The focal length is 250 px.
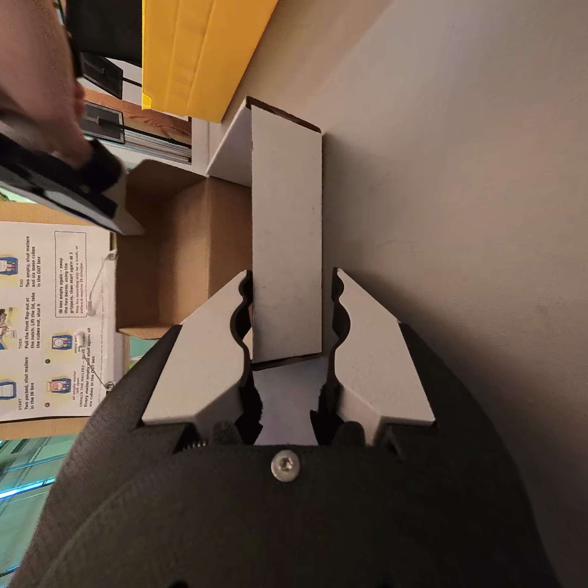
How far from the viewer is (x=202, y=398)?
67 millimetres

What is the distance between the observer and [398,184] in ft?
0.392

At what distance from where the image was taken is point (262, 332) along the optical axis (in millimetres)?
142

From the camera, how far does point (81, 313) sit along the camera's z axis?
368 millimetres

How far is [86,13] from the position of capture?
25.56 inches

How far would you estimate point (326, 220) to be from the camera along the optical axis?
16.6cm

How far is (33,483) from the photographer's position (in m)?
3.814

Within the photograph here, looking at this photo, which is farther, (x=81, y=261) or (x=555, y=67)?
(x=81, y=261)

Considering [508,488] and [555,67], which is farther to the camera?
[555,67]

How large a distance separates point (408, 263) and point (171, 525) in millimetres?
117

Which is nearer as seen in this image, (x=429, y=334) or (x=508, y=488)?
(x=508, y=488)

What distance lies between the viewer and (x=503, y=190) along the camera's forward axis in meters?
0.085

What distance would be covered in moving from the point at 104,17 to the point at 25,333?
0.861 meters

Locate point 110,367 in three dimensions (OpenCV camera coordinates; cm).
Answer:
(-26.6, 10.7, 35.8)

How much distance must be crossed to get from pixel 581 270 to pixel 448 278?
1.40 inches

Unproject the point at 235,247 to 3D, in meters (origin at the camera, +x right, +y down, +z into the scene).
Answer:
(-0.056, -0.045, 0.235)

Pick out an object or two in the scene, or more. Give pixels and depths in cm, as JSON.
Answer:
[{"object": "lid", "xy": [165, 254], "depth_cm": 27.9}, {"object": "grey table", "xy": [445, 190], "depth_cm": 10.1}, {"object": "mailer box", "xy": [286, 238], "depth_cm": 14.9}, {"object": "yellow bin", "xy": [197, 47], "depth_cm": 25.4}]

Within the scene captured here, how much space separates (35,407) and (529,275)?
554mm
